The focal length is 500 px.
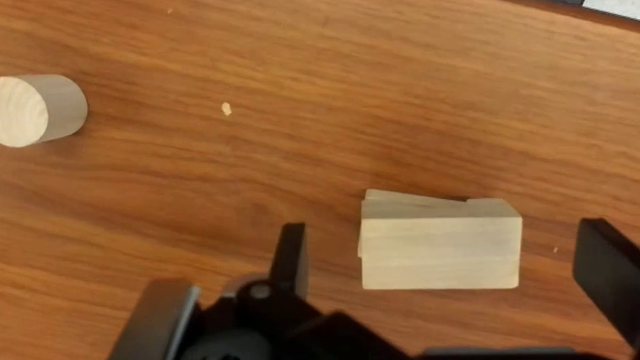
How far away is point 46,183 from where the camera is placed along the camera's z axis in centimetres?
24.9

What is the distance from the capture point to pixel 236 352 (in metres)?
0.114

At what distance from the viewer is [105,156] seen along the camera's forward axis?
0.798 ft

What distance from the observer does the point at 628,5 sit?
903 millimetres

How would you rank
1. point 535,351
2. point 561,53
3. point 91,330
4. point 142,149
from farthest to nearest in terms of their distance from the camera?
point 91,330, point 142,149, point 561,53, point 535,351

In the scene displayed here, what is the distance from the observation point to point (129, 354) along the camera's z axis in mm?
95

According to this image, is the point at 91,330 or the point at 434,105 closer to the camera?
the point at 434,105

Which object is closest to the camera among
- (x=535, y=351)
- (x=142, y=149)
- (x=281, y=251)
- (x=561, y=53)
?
(x=535, y=351)

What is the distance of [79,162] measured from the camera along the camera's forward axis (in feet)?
0.804

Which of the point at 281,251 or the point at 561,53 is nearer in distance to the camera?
the point at 281,251

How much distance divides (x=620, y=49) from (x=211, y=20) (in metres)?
0.180

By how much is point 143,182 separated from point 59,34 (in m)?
0.075

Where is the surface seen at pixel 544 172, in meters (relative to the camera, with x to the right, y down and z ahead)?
(0.103, -0.004, 0.221)

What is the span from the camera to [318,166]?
0.232 meters

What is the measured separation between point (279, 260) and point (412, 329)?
0.137 meters

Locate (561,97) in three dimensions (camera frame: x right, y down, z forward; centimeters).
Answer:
(10.8, -3.7, 21.3)

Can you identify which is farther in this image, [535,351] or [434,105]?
[434,105]

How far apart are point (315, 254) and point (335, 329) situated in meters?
0.149

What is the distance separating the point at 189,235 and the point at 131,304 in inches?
1.90

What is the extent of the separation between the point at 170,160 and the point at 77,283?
81 mm

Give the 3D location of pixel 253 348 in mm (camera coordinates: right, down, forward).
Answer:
(-15, 38, 112)

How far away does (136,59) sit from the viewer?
0.233m

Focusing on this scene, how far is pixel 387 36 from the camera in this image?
0.218 meters
